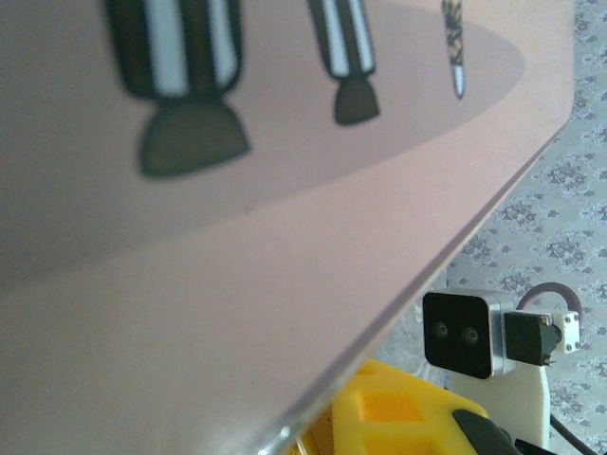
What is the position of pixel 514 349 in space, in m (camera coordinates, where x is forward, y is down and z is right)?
(0.167, 0.055, 0.096)

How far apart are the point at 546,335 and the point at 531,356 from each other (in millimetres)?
12

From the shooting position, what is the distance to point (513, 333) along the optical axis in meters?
0.167

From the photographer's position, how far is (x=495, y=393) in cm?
16.8

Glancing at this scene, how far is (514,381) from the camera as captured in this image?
0.545 feet

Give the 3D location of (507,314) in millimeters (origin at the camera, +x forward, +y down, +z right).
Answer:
(170, 40, 95)

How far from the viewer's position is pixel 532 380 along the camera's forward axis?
6.38 inches

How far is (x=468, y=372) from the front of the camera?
172mm

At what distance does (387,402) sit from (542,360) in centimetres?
12.9

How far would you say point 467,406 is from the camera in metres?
0.064

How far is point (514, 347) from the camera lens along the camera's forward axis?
6.56 inches

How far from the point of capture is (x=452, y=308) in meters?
0.175

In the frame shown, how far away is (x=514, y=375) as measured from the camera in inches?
6.59

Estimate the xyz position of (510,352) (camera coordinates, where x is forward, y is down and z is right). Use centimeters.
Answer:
(16.7, 5.6, 9.5)
